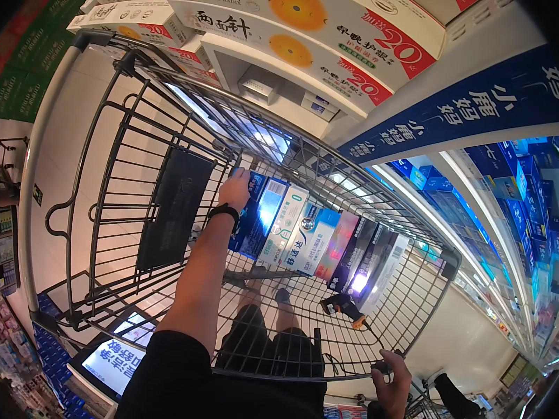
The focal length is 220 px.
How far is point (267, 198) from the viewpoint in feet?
1.880

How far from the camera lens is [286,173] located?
0.668 metres

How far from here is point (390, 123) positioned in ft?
0.598

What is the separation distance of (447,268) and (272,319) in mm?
836

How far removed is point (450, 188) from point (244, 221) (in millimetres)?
520

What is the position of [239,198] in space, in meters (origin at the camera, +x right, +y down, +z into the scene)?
(-0.090, -0.024, 0.480)

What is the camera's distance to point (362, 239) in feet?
1.810

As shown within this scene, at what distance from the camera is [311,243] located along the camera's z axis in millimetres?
574

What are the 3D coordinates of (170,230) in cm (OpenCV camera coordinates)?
(-23.7, 4.3, 42.2)

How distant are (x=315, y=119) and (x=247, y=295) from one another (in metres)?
0.509

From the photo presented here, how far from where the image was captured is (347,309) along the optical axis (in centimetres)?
57.6

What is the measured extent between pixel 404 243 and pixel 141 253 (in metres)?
0.636

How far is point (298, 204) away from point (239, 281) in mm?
327

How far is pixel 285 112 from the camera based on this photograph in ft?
1.126

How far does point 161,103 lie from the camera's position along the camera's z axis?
1019mm

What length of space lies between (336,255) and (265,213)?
8.94 inches

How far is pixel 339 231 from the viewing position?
569 millimetres

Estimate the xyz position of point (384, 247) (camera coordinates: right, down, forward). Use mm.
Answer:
(298, 106, 553)
